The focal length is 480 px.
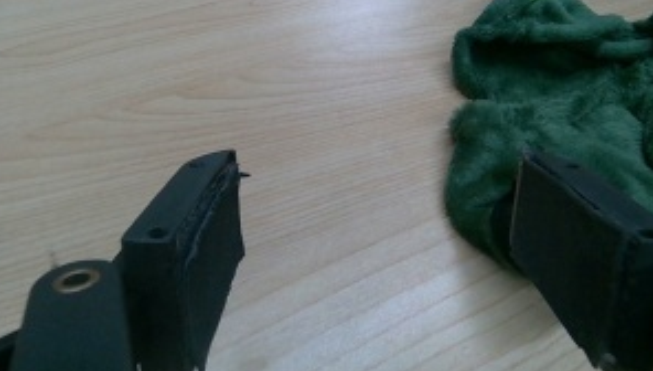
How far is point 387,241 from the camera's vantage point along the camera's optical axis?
0.609ft

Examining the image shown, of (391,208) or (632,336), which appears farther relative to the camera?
(391,208)

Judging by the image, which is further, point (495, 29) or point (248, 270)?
point (495, 29)

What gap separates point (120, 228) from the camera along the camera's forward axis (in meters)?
0.176

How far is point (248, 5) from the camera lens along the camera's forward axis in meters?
0.251

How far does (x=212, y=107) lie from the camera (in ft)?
0.692

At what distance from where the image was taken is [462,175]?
0.195 m

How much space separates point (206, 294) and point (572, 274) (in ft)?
0.207

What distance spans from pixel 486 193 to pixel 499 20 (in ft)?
0.321

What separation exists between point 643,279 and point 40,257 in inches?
6.91

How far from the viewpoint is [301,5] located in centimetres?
25.6

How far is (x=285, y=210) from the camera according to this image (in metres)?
0.188

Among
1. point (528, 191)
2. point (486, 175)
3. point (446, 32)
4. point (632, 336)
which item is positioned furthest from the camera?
point (446, 32)

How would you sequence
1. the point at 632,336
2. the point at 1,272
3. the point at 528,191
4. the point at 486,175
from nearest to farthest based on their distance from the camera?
the point at 632,336, the point at 528,191, the point at 1,272, the point at 486,175

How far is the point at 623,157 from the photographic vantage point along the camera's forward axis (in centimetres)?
19.1

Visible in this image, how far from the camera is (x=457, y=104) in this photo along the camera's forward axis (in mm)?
229

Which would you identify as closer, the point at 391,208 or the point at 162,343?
the point at 162,343

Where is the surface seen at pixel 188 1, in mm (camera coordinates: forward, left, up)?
(248, 73, 98)

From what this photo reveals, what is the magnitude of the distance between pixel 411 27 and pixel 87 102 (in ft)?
0.547

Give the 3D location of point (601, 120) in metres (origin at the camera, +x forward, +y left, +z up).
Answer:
(0.210, -0.122, 0.029)

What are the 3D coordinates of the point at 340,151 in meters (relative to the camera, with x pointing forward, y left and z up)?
(0.206, -0.006, 0.015)

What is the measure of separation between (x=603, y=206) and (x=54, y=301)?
82mm

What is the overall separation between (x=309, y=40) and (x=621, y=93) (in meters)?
0.149
